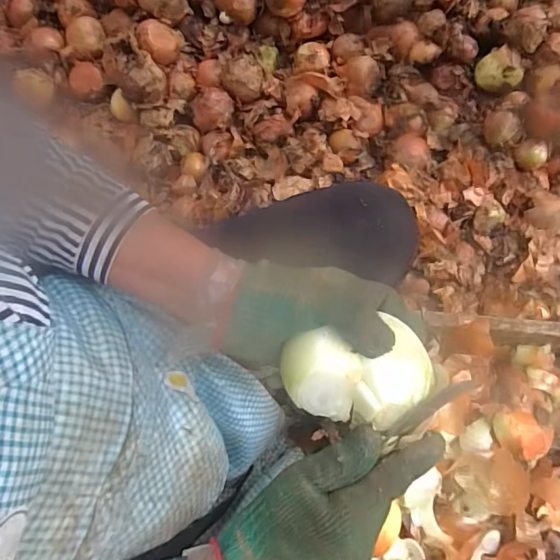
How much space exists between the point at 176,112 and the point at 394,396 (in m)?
0.790

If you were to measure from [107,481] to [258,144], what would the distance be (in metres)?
0.681

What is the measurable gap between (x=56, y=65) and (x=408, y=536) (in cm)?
106.6

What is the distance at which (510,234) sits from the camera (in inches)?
32.41

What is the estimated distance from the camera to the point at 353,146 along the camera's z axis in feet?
2.860

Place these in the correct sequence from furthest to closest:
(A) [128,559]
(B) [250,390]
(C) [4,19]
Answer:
(C) [4,19]
(B) [250,390]
(A) [128,559]

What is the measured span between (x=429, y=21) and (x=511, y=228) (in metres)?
0.467

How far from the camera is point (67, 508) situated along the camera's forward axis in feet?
1.044

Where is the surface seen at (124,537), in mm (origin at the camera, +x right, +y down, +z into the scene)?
(-107, 176, 352)

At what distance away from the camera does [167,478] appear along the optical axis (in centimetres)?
38.7

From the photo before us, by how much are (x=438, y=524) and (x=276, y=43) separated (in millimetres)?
927

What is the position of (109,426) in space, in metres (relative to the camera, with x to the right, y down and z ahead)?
(-0.117, 0.099, 0.342)

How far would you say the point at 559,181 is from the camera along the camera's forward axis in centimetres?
84.5

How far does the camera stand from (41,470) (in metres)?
0.272

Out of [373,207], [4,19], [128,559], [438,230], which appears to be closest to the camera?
[128,559]

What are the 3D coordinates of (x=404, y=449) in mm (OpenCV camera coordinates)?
(82, 108, 310)

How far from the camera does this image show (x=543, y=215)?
798 millimetres

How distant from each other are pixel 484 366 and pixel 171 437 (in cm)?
36.9

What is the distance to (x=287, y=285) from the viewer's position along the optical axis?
309 mm

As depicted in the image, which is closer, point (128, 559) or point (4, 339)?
point (4, 339)

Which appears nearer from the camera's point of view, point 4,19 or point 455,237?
point 455,237

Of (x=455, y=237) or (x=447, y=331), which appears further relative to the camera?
(x=455, y=237)

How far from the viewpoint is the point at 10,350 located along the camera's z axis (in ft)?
0.804
